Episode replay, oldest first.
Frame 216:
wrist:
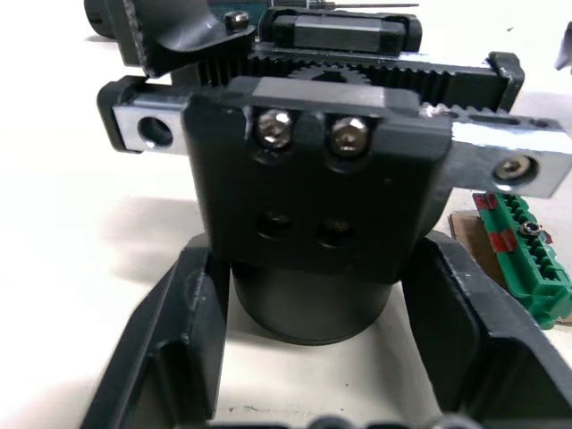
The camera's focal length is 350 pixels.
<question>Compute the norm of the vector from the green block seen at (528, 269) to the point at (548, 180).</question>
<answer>approximately 46mm</answer>
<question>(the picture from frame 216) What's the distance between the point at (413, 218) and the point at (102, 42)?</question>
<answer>approximately 305mm</answer>
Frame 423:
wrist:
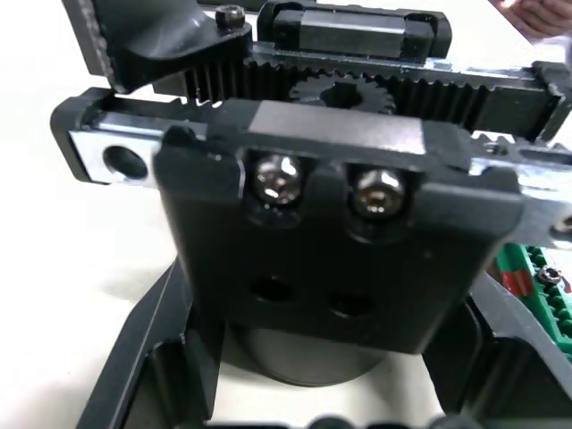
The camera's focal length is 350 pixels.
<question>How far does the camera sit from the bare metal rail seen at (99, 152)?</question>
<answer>approximately 58mm</answer>
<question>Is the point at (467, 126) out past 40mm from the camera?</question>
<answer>yes</answer>
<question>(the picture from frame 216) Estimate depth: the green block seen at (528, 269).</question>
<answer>approximately 94mm</answer>
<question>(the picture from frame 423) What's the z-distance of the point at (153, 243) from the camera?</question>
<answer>approximately 106mm</answer>
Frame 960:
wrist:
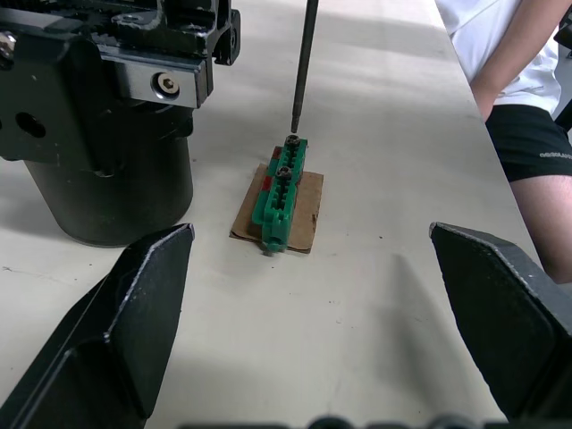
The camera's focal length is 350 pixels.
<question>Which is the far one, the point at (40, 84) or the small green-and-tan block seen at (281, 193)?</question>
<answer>the small green-and-tan block seen at (281, 193)</answer>
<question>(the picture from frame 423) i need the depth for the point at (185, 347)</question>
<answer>approximately 60mm</answer>
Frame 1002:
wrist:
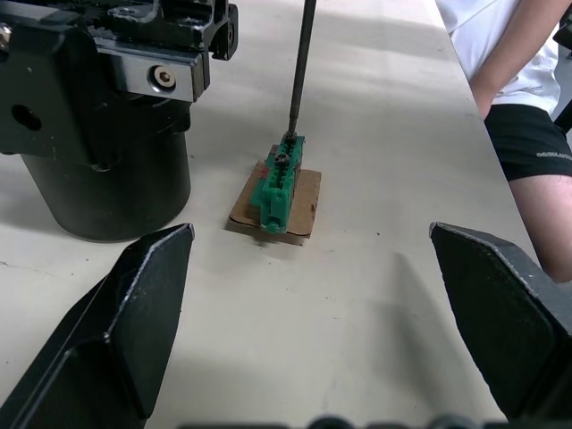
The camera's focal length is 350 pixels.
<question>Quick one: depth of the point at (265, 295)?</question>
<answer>approximately 108mm</answer>
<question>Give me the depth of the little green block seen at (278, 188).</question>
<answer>approximately 115mm</answer>
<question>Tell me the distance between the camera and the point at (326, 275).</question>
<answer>approximately 115mm</answer>
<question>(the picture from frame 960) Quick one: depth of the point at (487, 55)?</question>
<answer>approximately 746mm</answer>
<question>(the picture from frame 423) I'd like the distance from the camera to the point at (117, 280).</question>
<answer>approximately 96mm</answer>
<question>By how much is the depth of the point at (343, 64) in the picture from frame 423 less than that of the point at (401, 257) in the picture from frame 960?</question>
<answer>60mm</answer>
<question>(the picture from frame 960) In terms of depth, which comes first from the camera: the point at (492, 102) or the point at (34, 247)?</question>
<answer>the point at (34, 247)</answer>
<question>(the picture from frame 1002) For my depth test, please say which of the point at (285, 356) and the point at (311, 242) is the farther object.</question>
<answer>the point at (311, 242)</answer>
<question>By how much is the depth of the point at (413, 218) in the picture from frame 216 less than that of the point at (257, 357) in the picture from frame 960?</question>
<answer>39mm</answer>
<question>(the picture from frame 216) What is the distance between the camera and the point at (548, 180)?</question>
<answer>approximately 59mm</answer>
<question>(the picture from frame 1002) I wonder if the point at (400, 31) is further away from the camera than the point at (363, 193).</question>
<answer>yes</answer>
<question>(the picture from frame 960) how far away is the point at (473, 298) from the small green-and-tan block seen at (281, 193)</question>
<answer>approximately 68mm</answer>
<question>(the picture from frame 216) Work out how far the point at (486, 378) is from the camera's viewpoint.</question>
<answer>approximately 59mm</answer>
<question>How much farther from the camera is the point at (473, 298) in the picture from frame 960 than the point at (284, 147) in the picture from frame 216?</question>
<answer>26mm</answer>
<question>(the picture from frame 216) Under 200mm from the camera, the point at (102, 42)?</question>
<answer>no</answer>
